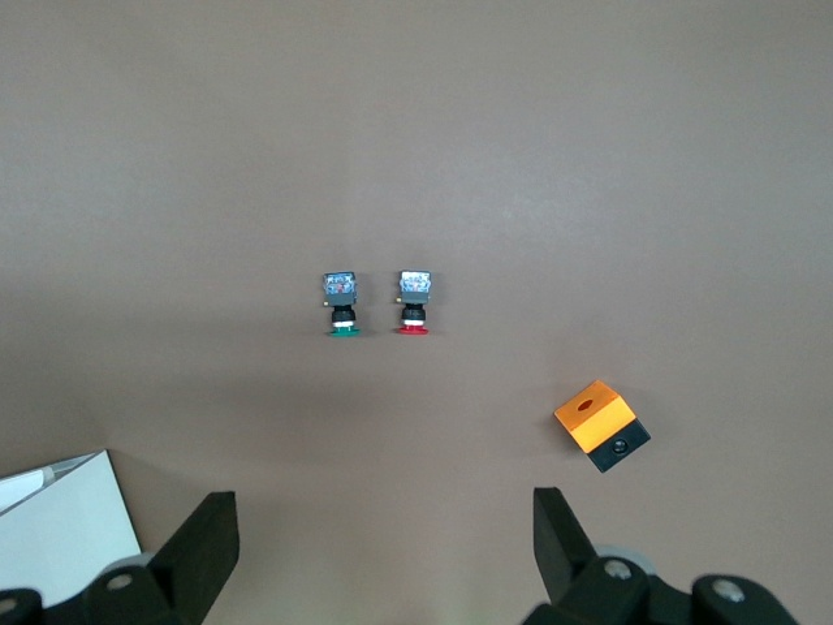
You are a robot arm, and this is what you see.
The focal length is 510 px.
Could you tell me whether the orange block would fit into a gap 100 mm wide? yep
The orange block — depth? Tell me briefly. 578 mm or so.
